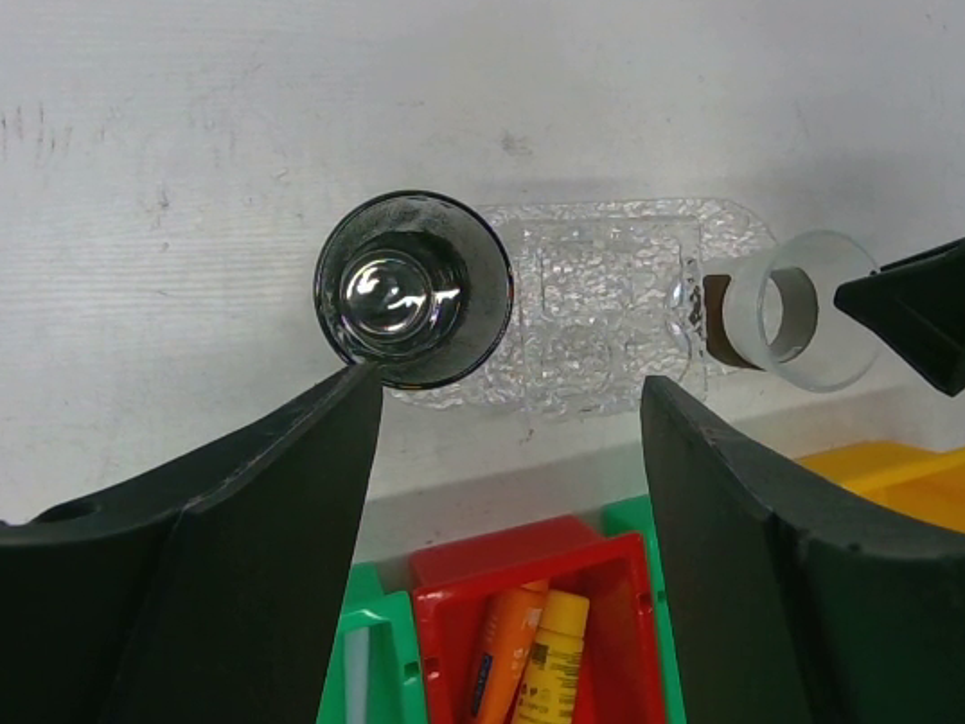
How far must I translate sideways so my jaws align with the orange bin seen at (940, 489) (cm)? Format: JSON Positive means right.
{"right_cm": 27.3}
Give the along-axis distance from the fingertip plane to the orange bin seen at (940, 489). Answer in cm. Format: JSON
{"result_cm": 12.1}
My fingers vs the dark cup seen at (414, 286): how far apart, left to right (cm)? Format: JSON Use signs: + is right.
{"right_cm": -6.0}
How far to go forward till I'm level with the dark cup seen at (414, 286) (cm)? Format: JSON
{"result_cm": 16.2}
